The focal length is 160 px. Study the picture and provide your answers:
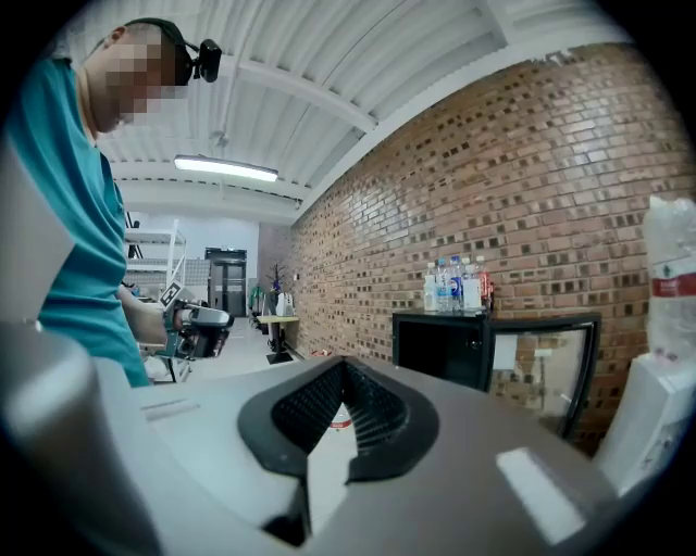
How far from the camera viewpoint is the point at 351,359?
0.318ft

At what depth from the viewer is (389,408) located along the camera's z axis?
0.062m

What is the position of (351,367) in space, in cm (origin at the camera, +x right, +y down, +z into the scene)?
(0.4, 6.1, 9.4)

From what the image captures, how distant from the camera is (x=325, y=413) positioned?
79mm

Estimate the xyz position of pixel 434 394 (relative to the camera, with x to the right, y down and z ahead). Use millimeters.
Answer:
(39, 54, 56)

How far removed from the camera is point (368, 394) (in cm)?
7.7

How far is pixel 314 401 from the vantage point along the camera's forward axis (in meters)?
0.072

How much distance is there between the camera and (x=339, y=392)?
9.4 cm

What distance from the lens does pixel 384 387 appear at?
0.067 meters

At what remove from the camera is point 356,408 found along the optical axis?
86mm

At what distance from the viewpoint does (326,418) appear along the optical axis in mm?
79

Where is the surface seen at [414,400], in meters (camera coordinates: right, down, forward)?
(0.029, 0.054, 0.055)
